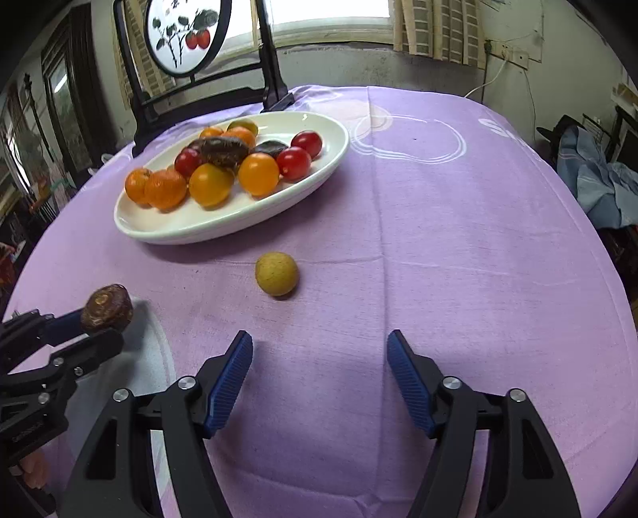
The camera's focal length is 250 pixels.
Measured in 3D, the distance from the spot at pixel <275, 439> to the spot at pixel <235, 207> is 173 millimeters.
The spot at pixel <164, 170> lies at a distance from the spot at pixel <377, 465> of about 281 millimeters.
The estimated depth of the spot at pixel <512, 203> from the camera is 170 millimeters.
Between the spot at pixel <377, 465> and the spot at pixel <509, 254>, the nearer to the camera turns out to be the spot at pixel <377, 465>.
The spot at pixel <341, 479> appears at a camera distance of 81 millimeters.
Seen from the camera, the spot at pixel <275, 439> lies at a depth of 95 millimeters.
